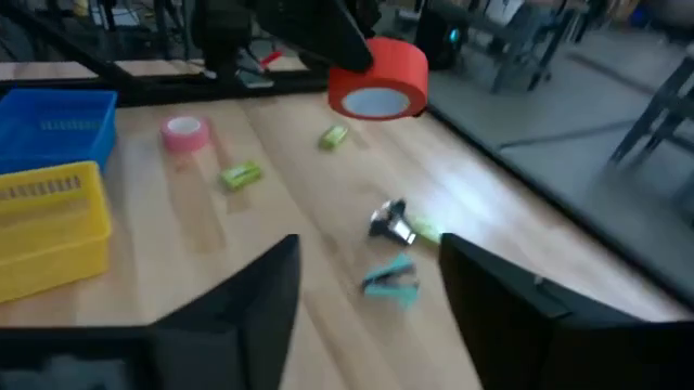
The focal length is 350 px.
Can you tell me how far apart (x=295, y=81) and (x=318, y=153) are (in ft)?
0.721

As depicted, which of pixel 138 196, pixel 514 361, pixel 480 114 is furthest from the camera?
pixel 480 114

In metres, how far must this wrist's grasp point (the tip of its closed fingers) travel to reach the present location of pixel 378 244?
0.310

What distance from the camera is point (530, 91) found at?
344.3 centimetres

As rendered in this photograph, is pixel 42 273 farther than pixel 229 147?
No

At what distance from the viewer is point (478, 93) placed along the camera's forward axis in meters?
3.211

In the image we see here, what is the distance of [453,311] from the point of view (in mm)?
96

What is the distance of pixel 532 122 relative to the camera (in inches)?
114.35

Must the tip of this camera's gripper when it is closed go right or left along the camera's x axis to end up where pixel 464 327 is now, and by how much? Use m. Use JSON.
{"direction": "right", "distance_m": 0.020}

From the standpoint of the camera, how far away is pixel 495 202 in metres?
0.519

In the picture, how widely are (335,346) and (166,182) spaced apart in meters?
0.287

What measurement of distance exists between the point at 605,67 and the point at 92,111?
544.2cm

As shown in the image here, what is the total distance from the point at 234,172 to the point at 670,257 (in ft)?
7.810

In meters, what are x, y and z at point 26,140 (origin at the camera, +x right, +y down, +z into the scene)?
(-0.397, -0.067, 0.436)

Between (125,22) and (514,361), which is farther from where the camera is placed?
(125,22)

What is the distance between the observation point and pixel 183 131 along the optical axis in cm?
48.2

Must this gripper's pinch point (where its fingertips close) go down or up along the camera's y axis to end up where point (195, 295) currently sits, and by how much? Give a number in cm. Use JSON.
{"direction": "down", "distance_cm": 7.5}

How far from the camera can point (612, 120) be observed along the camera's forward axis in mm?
3203

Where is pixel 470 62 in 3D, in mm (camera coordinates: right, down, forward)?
(1312, -1384, 3704)

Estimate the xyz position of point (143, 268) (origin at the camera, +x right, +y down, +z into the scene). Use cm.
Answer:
(-19.4, 7.1, 33.8)

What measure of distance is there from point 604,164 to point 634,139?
13.12 inches

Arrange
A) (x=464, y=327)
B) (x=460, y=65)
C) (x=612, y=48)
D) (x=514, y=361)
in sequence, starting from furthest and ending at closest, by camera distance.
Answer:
(x=612, y=48)
(x=460, y=65)
(x=464, y=327)
(x=514, y=361)

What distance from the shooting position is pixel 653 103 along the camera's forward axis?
2.478 metres

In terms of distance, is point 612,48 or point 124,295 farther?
point 612,48

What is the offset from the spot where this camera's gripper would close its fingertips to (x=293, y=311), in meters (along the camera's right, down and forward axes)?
(-0.024, 0.013, -0.015)

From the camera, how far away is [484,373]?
8.1cm

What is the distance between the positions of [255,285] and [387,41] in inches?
6.81
